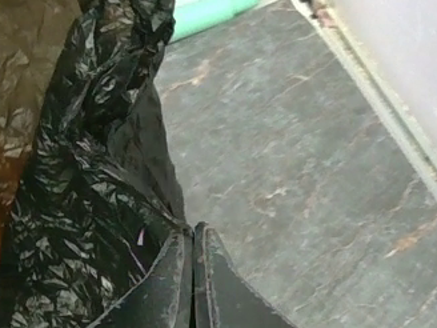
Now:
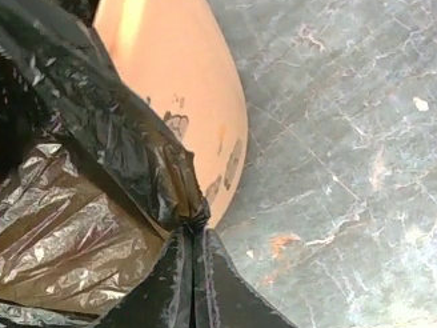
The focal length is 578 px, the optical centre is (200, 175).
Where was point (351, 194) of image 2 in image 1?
out of view
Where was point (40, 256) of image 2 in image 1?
out of view
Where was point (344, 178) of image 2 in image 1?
out of view
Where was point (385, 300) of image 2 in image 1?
out of view
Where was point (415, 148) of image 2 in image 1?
out of view
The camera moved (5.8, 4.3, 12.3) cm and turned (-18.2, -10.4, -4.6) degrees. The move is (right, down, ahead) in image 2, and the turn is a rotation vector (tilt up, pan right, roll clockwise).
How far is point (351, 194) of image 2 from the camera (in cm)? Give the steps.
In image 1: out of view, so can't triangulate
Depth by eye ≈ 36.8 cm
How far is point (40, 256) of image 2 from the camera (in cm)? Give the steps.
In image 1: out of view, so can't triangulate
Depth by eye ≈ 22.5 cm
